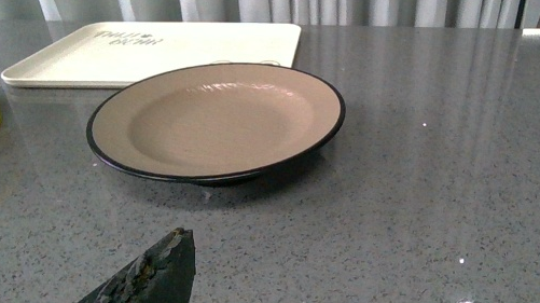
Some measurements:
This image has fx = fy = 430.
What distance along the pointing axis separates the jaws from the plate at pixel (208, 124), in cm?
about 29.7 centimeters
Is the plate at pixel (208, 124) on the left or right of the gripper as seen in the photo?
left
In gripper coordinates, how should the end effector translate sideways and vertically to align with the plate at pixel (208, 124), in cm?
left 12.3 centimeters, down 12.3 centimeters
